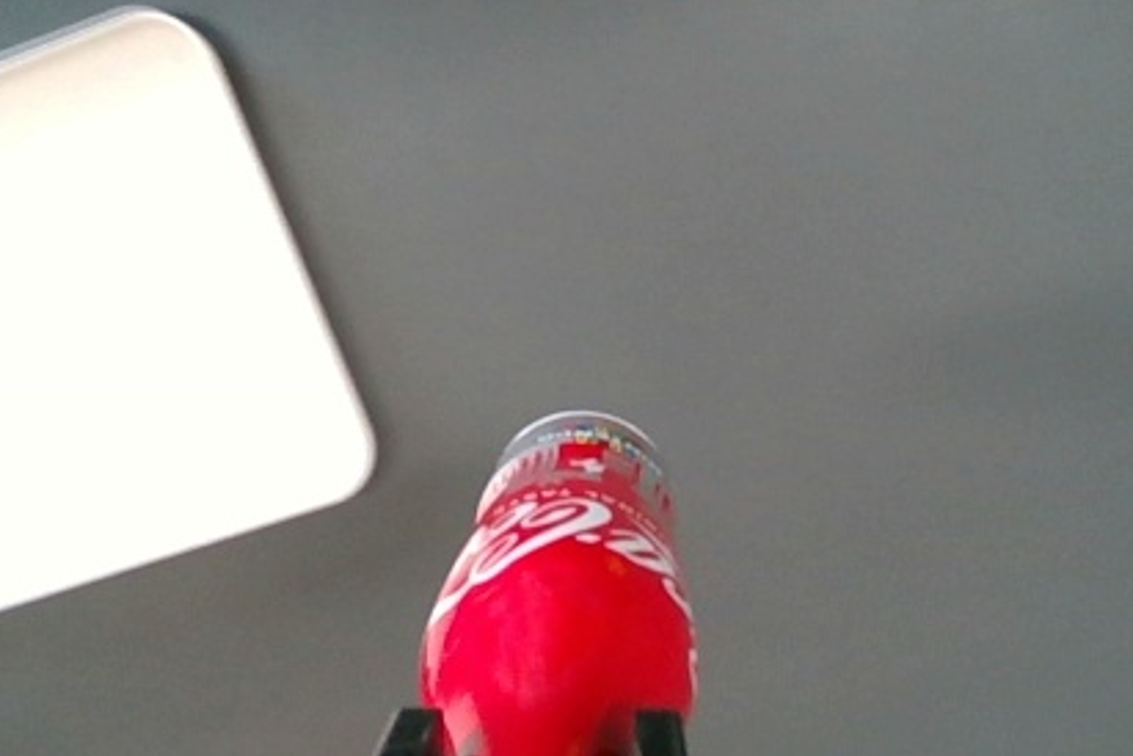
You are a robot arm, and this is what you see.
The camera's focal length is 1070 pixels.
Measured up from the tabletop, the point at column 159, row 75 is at 0cm.
